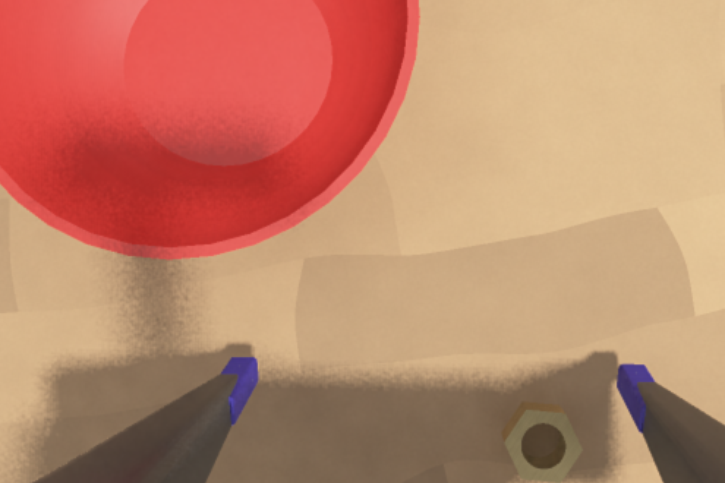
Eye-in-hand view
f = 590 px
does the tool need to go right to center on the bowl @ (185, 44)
no

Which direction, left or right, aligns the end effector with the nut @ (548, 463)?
right

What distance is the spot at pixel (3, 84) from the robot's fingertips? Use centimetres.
14.4

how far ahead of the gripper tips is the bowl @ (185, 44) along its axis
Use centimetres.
4.3

